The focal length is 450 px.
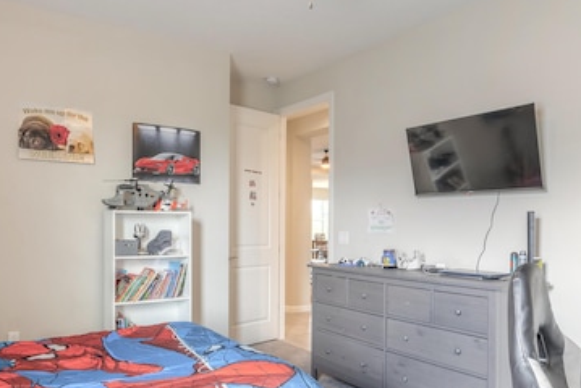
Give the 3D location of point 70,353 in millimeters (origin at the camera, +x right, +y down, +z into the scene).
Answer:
(-1111, 804, 2112)

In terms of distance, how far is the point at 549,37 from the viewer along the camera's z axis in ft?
9.70

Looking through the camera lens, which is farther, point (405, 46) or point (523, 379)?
point (405, 46)

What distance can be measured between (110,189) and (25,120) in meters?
0.76

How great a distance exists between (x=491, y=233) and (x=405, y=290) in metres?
0.69

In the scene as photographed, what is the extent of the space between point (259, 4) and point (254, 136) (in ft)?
5.35

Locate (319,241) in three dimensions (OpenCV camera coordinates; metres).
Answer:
(0.55, 1.01, 9.40)

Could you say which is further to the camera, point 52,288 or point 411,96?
point 411,96

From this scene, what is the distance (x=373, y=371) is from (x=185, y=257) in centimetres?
164

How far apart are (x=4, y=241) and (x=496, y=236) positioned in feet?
10.8

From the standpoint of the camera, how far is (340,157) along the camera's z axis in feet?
13.9

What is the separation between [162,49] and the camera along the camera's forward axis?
374cm

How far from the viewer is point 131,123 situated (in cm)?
353

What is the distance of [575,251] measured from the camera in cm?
275

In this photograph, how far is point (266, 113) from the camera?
476 centimetres

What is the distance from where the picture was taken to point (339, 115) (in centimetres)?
428

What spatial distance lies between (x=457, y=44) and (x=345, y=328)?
2.18m

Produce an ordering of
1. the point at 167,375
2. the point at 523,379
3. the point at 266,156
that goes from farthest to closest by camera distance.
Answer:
the point at 266,156 → the point at 167,375 → the point at 523,379

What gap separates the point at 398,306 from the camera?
9.81ft

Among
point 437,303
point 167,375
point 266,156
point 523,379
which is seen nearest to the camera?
point 523,379

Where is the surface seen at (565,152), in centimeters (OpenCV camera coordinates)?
(157, -22, 284)

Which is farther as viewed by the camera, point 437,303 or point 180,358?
point 437,303

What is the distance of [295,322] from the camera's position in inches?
221
